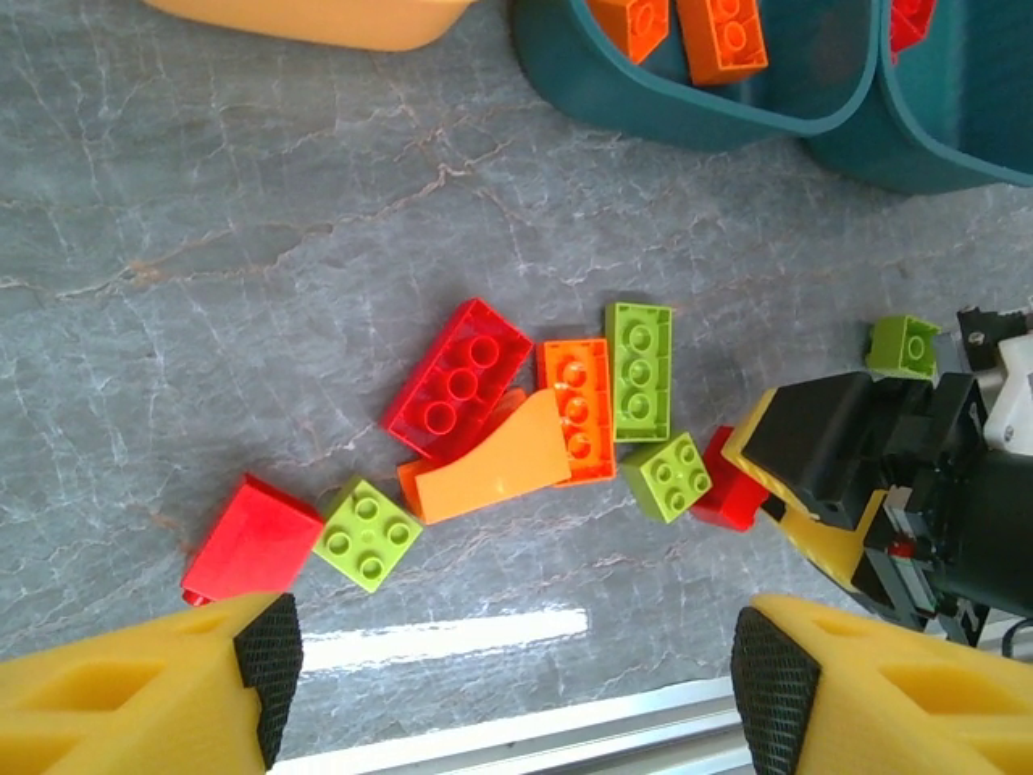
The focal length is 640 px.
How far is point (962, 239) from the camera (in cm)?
41.4
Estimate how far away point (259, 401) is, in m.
0.242
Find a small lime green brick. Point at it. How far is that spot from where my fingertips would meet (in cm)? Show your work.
Where the fingertips would meet: at (516, 624), depth ≈ 9.4 cm
Small lime green brick: at (669, 477), depth ≈ 29.4 cm
Forward = object depth - fingertip depth = 29.4 - 9.4 = 20.0 cm
Right of the fingertips ≈ 7.3 cm
Down from the fingertips ≈ 0.6 cm
Total distance = sqrt(forward^2 + right^2 + down^2) = sqrt(20.0^2 + 7.3^2 + 0.6^2) = 21.3 cm
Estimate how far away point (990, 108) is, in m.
0.385
